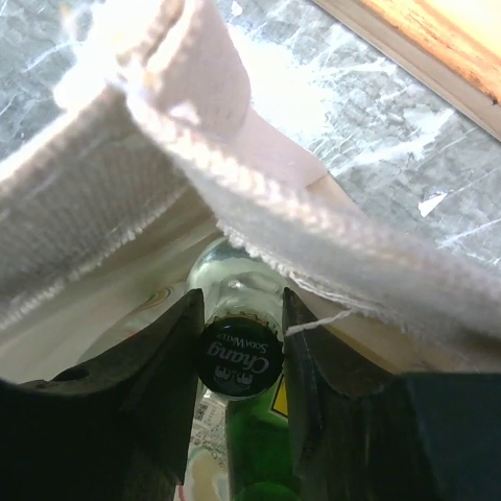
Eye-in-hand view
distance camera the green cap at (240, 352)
About 123 millimeters.
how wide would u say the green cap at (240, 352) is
About 26 millimeters.
